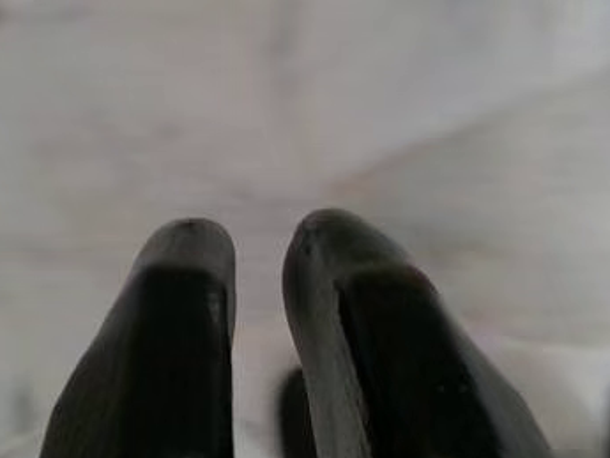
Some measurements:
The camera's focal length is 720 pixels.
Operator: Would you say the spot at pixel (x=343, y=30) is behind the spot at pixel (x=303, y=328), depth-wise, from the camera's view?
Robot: Yep.
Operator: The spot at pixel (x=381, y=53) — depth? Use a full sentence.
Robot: The z-distance from the camera to the spot at pixel (x=381, y=53) is 790 millimeters.
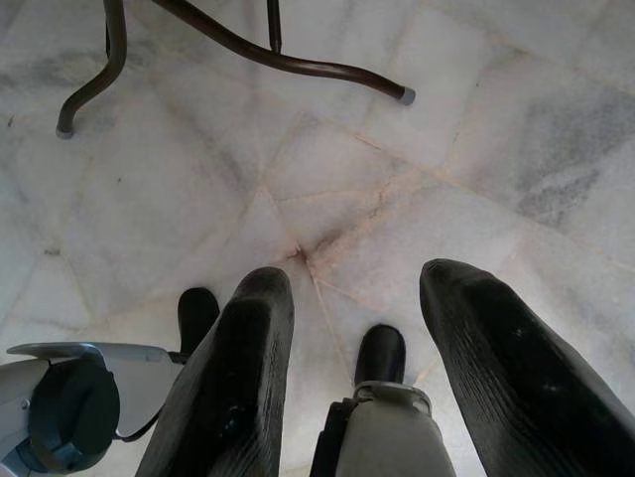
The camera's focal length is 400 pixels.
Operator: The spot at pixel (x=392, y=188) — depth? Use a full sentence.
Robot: The z-distance from the camera to the spot at pixel (x=392, y=188) is 664 millimeters.
